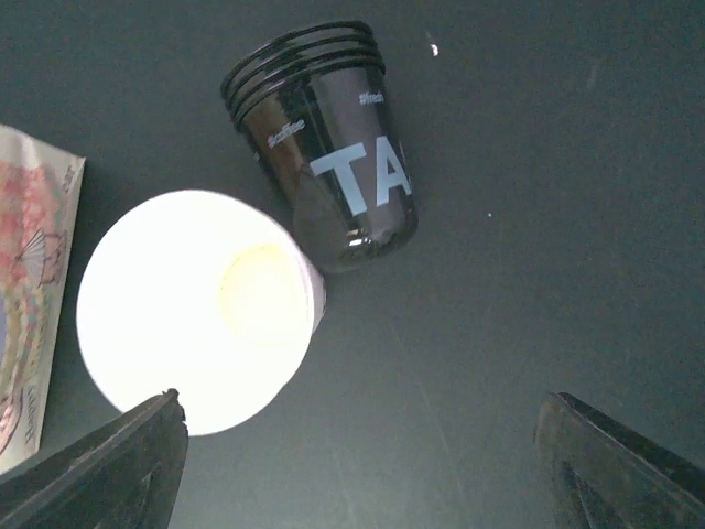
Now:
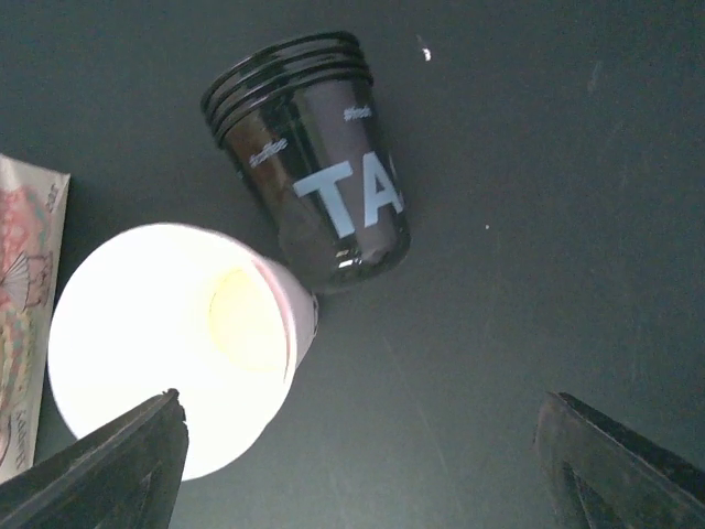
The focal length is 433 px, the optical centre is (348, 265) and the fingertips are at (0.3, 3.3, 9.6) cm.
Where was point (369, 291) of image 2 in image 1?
[376, 272]
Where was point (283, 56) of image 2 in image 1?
[301, 43]
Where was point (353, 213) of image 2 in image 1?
[365, 192]
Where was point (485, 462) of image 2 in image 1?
[485, 443]
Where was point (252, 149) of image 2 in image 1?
[270, 130]
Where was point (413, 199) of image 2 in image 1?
[419, 187]
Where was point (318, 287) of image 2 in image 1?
[329, 264]
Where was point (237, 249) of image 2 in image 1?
[260, 219]
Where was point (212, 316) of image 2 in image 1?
[223, 295]
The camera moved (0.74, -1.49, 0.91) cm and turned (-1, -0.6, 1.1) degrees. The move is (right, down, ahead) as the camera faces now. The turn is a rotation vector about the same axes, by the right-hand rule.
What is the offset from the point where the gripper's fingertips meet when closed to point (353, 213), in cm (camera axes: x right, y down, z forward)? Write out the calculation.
Same point in image 1: (365, 192)
Lens distortion: small
Without the rotation = (365, 192) rotated by (1, 0.6, -1.1) degrees = (368, 184)
Parallax in y = 184 - 213 = -29 px
Pixels from centre = 184 - 265 = -81 px
Depth = (focal length * move down - pixels from centre * move ahead) / parallax = (433 * (-1.49) - (-81) * 0.91) / (-29) = (-645.17 - (-73.71)) / (-29) = -571.46 / (-29) = 19.7 cm
Right of the camera = (x - centre x) * depth / focal length = (353 - 348) * 19.7 / 433 = 0.2 cm
Down from the camera = (y - centre y) * depth / focal length = (213 - 265) * 19.7 / 433 = -2.4 cm
From the fingertips = (right, down, depth) - fingertips = (0.2, -2.4, 19.7) - (0.3, 3.3, 9.6) = (-0.1, -5.7, 10.1) cm
Would closing now pinch that exact spot? no
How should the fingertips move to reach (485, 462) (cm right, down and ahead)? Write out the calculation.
Same point in image 1: (485, 443)
Lens distortion: small
Without the rotation = (485, 443) rotated by (1, 0.6, -1.1) degrees = (492, 432)
Parallax in y = 432 - 462 = -30 px
Pixels from centre = 432 - 265 = 167 px
Depth = (focal length * move down - pixels from centre * move ahead) / parallax = (433 * (-1.49) - 167 * 0.91) / (-30) = (-645.17 - 151.97) / (-30) = -797.14 / (-30) = 26.6 cm
Right of the camera = (x - centre x) * depth / focal length = (485 - 348) * 26.6 / 433 = 8.4 cm
Down from the camera = (y - centre y) * depth / focal length = (462 - 265) * 26.6 / 433 = 12.1 cm
From the fingertips = (right, down, depth) - fingertips = (8.4, 12.1, 26.6) - (0.3, 3.3, 9.6) = (8.1, 8.8, 17.0) cm
Would closing now pinch that exact spot? no
